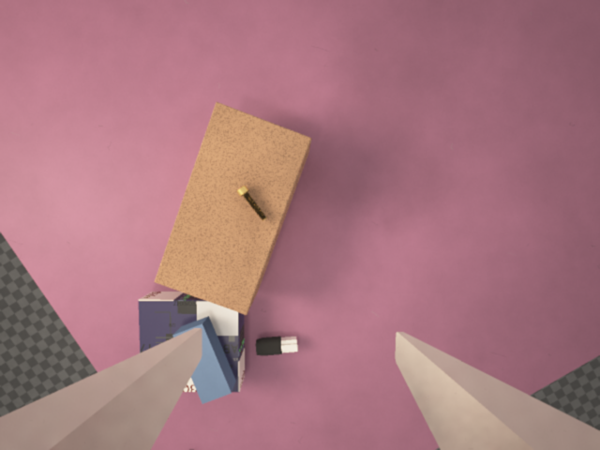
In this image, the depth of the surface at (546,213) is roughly 25.7 cm.
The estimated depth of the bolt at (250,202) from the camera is 19.3 cm.
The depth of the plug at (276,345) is 25.1 cm.
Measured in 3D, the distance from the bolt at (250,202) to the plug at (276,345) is 14.2 cm.
